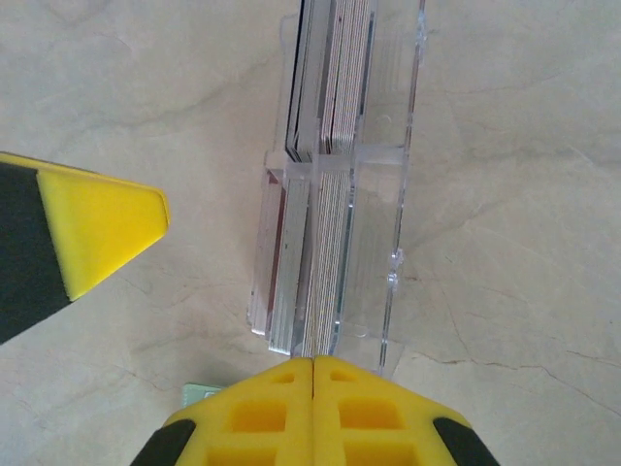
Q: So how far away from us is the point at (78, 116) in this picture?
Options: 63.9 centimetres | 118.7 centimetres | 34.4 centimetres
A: 34.4 centimetres
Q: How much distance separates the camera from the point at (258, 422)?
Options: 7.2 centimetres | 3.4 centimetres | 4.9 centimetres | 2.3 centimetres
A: 7.2 centimetres
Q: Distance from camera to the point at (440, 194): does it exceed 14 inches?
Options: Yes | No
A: No
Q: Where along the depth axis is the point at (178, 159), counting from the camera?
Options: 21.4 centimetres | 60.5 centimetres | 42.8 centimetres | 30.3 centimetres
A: 30.3 centimetres
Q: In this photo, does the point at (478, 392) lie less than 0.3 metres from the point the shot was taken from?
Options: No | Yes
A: Yes
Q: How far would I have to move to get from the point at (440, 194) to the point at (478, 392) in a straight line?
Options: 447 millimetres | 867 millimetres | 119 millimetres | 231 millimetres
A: 119 millimetres
